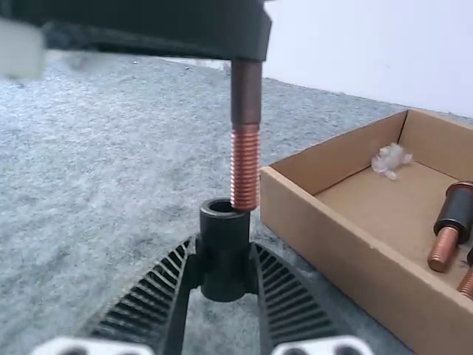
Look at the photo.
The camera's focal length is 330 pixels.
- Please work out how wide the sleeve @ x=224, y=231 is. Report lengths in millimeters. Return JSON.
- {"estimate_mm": 18}
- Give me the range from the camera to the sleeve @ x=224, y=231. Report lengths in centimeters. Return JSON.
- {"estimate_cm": 10.8}
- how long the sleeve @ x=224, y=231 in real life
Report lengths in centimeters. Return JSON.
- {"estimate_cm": 3.7}
